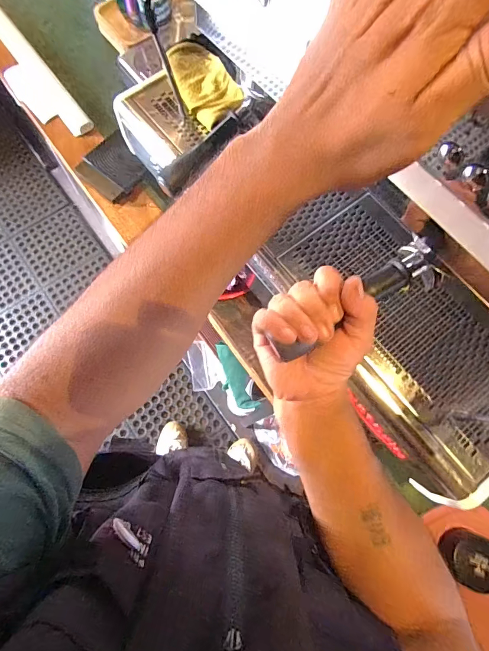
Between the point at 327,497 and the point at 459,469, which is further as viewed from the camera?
the point at 459,469

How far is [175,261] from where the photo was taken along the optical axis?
0.206 m

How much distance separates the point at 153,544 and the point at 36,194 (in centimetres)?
188.0

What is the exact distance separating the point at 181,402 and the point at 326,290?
1170 mm

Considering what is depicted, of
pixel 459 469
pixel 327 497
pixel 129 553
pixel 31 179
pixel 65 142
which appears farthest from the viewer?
pixel 31 179

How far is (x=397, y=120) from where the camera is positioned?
0.546 ft

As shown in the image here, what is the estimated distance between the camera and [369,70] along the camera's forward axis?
169 millimetres

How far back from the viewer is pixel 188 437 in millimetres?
1364

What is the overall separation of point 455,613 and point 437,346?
25.3cm

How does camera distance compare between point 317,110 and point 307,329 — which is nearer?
point 317,110

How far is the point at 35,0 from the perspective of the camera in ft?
2.582

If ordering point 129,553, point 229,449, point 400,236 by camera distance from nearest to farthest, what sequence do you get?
point 129,553 < point 400,236 < point 229,449

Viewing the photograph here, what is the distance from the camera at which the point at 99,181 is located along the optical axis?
0.629m

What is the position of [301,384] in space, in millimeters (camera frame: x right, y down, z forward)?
(50, 53, 333)

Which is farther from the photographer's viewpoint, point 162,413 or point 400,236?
point 162,413

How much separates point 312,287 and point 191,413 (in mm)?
1165

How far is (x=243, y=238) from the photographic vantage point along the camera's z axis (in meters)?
0.206

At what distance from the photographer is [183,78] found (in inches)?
20.33

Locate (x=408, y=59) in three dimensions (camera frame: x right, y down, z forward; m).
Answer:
(0.070, -0.114, 0.162)

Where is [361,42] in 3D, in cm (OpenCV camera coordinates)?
(5.3, -13.0, 17.1)

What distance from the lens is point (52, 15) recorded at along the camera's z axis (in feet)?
2.540

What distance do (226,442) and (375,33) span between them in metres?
1.323

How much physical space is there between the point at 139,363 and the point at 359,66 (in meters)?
0.197
